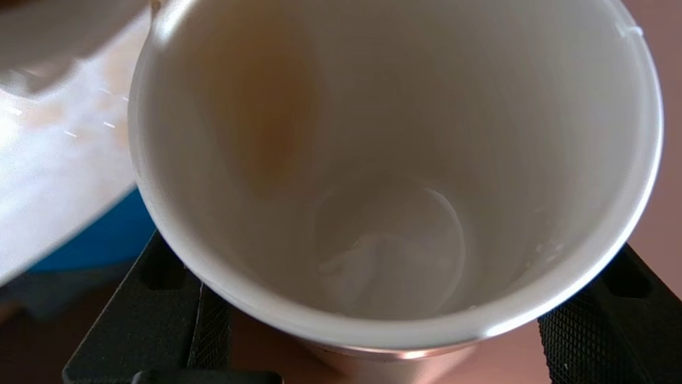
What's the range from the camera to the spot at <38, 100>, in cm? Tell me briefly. The depth of the spot at <38, 100> is 20.4 centimetres.
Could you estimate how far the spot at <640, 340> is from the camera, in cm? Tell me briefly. The estimated depth of the spot at <640, 340> from the camera is 6.6 centimetres.
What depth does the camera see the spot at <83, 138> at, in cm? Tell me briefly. The estimated depth of the spot at <83, 138> from the camera is 24.0 centimetres.
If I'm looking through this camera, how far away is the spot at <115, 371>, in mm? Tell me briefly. Seen from the camera, the spot at <115, 371> lies at a depth of 65 millimetres.
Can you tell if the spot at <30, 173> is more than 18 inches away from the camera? No
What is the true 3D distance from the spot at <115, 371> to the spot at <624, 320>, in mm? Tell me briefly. distance from the spot at <115, 371> to the spot at <624, 320> is roughly 77 millimetres
